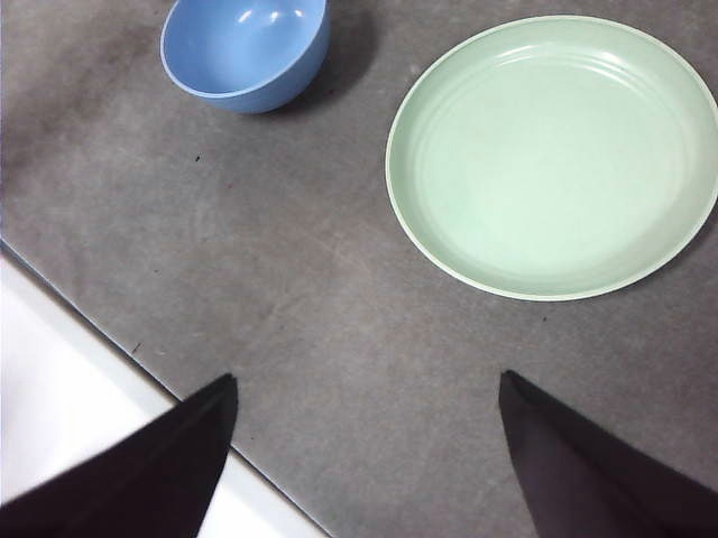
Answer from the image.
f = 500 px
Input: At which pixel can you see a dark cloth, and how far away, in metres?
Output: no dark cloth in view
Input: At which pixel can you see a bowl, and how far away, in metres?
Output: (245, 50), 0.43 m
